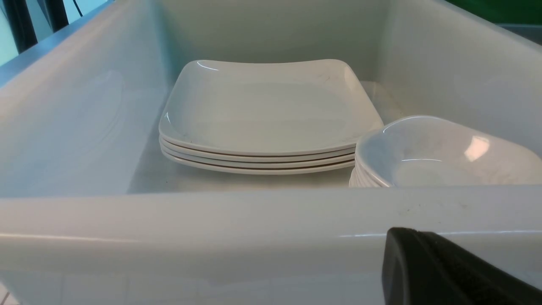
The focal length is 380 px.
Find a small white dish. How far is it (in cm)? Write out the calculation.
Location: (290, 108)
Edge pixels: (164, 108), (374, 107)
Apparent span = sqrt((374 - 164)**2 + (108 - 107)**2) = 210 px
Real span ~ 23.3 cm
Depth = focal length * real span / apparent span = 380 * 23.3 / 210 = 42.2 cm
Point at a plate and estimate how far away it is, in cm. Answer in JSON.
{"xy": [345, 164], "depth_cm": 36.8}
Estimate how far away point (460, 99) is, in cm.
39.5
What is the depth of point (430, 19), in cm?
45.2
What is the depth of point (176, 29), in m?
0.549
